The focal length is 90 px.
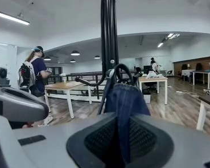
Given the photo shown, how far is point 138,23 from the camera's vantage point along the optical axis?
6.746ft

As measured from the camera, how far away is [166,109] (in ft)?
6.20

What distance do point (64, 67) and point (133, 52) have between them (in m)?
4.47

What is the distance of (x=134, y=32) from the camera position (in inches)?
85.29

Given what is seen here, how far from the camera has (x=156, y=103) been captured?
2.33 meters

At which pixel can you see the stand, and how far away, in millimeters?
[107,23], 222 millimeters

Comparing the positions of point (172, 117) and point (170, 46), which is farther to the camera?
point (170, 46)

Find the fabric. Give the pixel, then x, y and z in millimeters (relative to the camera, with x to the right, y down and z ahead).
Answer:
(123, 97), at (21, 16, 99)

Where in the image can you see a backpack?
(26, 74)

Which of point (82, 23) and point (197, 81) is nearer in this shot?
point (82, 23)

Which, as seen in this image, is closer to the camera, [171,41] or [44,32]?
[44,32]

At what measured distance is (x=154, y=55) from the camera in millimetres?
4655

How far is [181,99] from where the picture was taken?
7.128 feet

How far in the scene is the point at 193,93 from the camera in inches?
90.75

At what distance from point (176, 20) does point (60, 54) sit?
20.228 feet

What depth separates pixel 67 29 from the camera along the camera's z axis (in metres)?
2.78

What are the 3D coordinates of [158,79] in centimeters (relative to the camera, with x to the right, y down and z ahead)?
(149.5, -8.1, 214.9)

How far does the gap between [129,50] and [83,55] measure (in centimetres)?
276.7

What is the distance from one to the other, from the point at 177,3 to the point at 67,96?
4.23 m

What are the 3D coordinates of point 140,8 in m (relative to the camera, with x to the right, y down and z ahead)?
(1.018, -2.335, 1.905)
